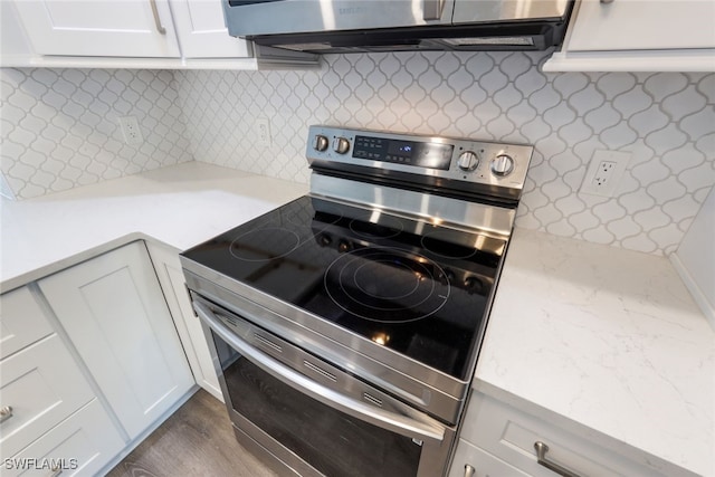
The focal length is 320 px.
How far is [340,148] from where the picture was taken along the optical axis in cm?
106

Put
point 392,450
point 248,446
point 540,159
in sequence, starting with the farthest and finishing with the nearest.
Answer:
point 248,446
point 540,159
point 392,450

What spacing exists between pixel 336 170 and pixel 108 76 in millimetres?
1050

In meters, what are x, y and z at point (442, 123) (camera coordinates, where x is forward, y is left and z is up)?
(0.97, -0.26, 0.35)

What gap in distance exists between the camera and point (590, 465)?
0.52 m

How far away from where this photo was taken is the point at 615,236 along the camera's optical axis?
0.88m

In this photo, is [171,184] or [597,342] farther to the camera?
[171,184]

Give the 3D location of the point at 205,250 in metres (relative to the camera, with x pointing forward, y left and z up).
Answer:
(0.85, 0.40, -0.03)

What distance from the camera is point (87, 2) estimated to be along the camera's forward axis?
2.97 feet

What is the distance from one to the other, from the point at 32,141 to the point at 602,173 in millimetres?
1871

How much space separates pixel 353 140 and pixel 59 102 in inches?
44.9

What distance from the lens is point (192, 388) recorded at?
4.73 ft

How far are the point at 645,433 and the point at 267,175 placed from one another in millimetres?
1403

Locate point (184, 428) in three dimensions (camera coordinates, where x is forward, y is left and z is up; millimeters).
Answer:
(1328, 717, -789)

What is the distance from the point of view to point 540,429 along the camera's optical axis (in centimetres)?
54

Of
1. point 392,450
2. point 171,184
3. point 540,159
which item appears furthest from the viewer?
point 171,184

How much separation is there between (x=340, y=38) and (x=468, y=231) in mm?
598

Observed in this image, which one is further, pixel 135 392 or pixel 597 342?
pixel 135 392

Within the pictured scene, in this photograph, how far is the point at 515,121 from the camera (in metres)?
0.88

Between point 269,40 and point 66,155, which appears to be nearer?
point 269,40

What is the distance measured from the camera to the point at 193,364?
1.31m

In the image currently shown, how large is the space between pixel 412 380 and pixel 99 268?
37.6 inches

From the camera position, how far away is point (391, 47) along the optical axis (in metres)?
0.82
